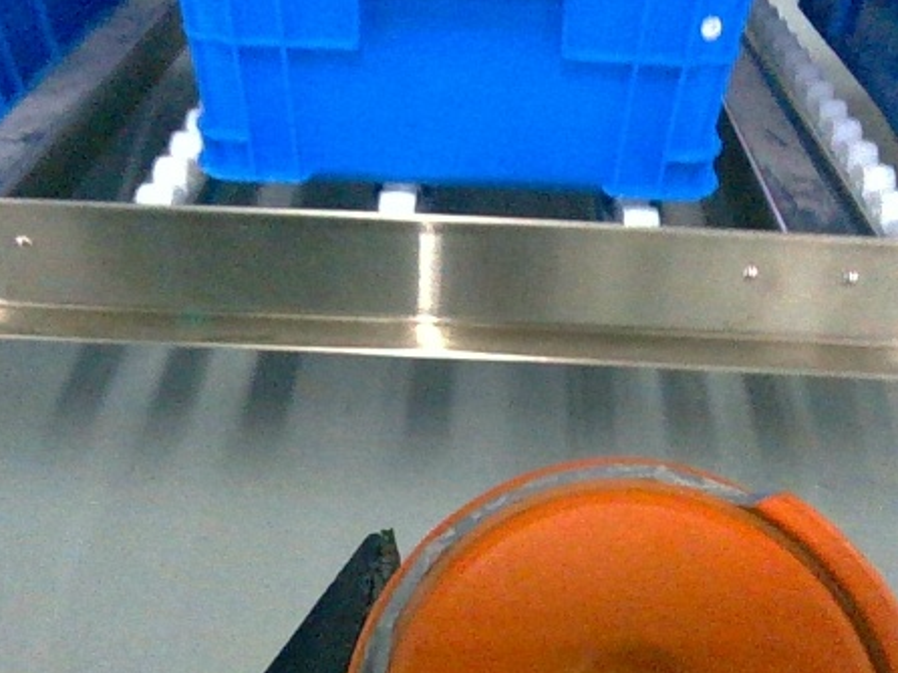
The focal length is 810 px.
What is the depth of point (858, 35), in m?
0.701
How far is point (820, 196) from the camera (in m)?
0.480
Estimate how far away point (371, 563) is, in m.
0.084
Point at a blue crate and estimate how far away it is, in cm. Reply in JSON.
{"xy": [423, 57], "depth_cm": 42.2}
